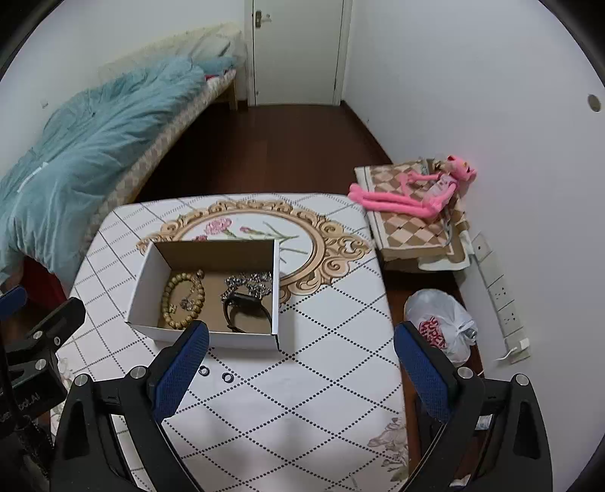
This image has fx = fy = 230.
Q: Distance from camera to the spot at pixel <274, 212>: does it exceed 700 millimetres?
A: no
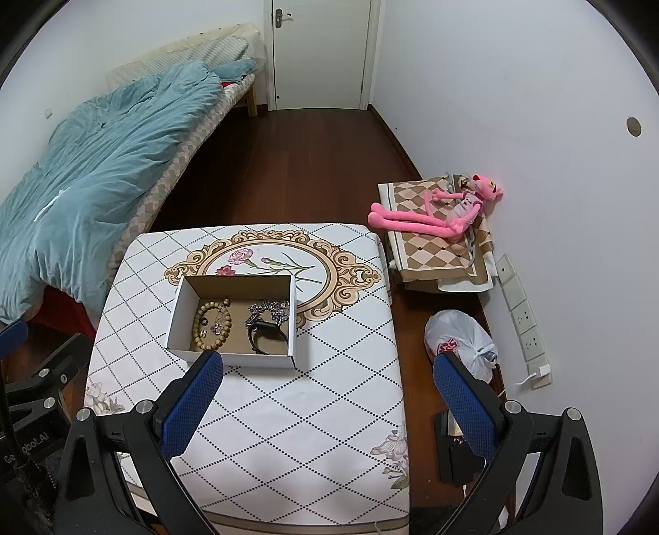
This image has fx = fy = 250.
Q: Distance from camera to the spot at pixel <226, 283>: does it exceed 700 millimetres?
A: no
